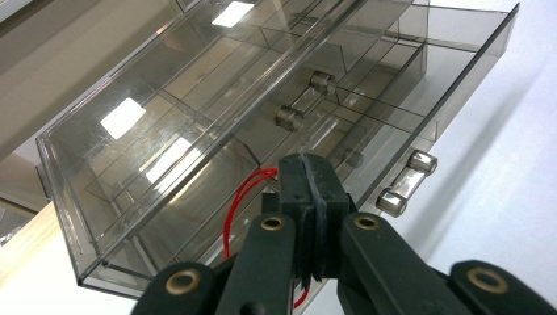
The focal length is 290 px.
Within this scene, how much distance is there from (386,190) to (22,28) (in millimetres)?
1522

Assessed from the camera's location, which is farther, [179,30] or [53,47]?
[53,47]

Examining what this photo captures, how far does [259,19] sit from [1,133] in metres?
1.557

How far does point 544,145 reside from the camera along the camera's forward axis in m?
0.175

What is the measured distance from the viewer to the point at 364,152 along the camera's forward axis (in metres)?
0.188

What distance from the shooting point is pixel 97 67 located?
1325mm

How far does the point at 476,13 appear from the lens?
0.527 feet

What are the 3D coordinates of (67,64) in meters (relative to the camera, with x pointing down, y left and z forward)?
(-0.409, 0.930, 1.245)

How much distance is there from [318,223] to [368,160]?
12.6 cm

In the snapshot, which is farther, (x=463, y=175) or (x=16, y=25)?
(x=16, y=25)

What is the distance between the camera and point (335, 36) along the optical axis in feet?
0.459

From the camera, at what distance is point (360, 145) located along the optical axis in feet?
0.609

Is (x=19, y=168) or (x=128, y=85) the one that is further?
(x=19, y=168)

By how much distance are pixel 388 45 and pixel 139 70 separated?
0.586 ft

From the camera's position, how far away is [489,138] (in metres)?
0.189

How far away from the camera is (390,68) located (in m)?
0.200

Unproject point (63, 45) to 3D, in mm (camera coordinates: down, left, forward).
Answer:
(-479, 914, 1202)

